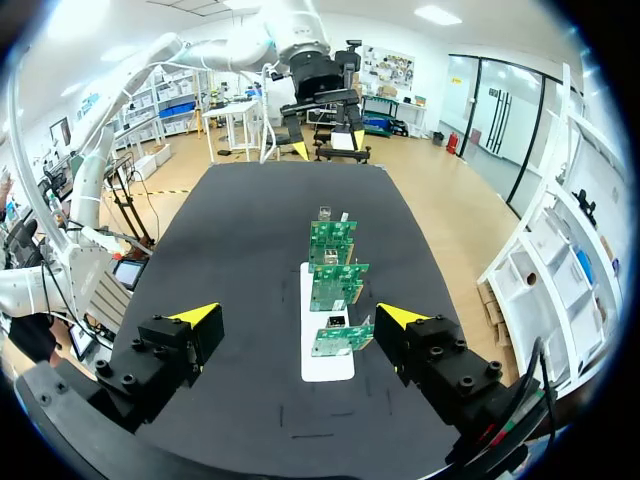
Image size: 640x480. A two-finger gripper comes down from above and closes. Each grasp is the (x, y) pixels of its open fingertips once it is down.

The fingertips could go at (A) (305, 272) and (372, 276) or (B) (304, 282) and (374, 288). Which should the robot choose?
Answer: A

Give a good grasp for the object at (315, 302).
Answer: [[305, 272], [371, 273]]

